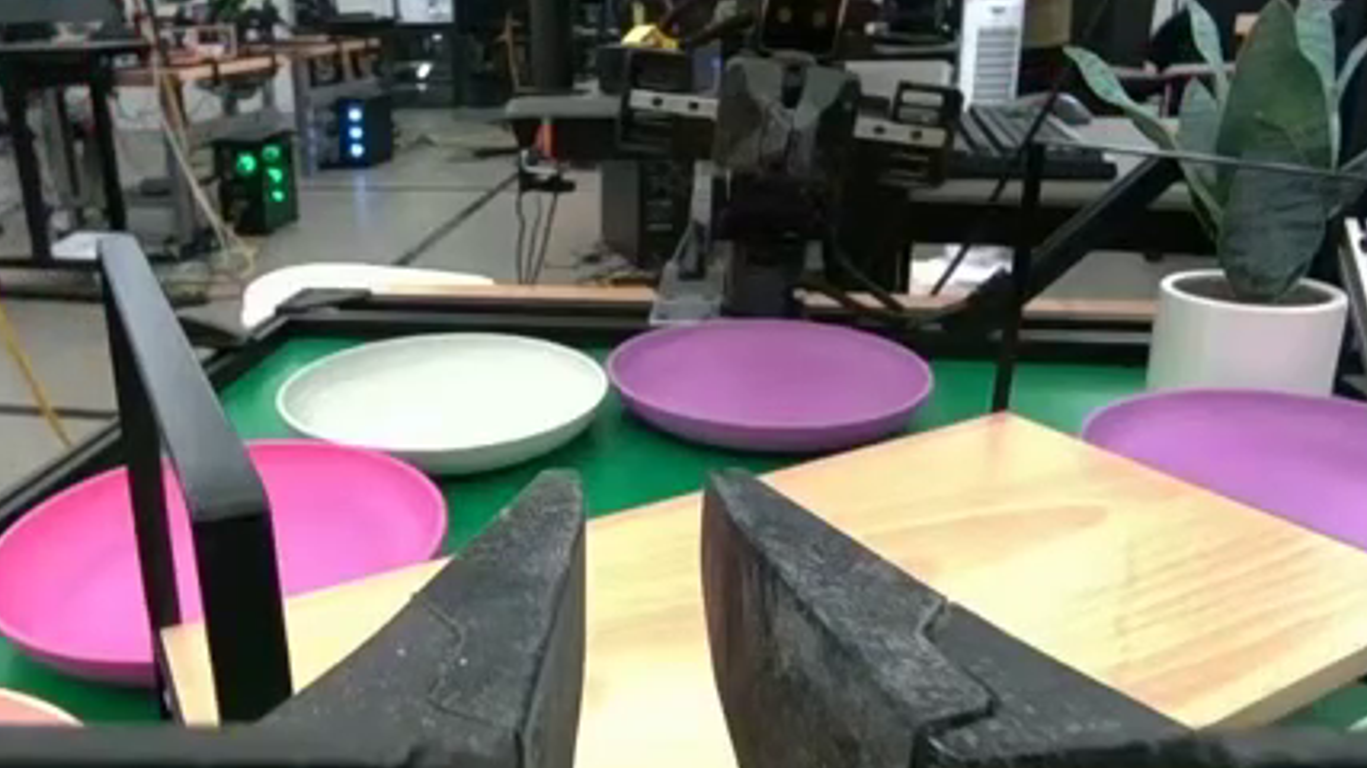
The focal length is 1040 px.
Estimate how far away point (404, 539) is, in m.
0.473
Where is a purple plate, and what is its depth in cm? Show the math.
Pixel: (747, 385)
Opposite edges: (616, 385), (930, 385)
Size in the image = 930 − 616 = 314 px
Actual size ≈ 18.8 cm
Distance from the camera = focal length × actual size ÷ size in the image = 1040 × 18.8 ÷ 314 = 62.3 cm
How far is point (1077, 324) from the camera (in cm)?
75.9
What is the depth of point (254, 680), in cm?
15.3
